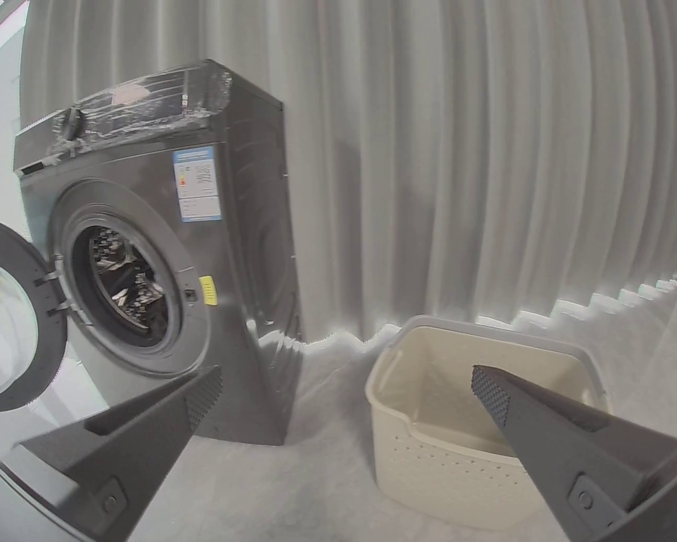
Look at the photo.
[INFO] farther from lens, the spot at pixel x=260, y=221 or the spot at pixel x=579, y=336: The spot at pixel x=579, y=336
[INFO] depth separation the spot at pixel x=221, y=110 to the spot at pixel x=495, y=230: 478 millimeters
[INFO] distance camera to the spot at pixel x=295, y=281: 857 millimeters
[INFO] the spot at pixel x=362, y=41 distance from viewpoint: 565 millimeters
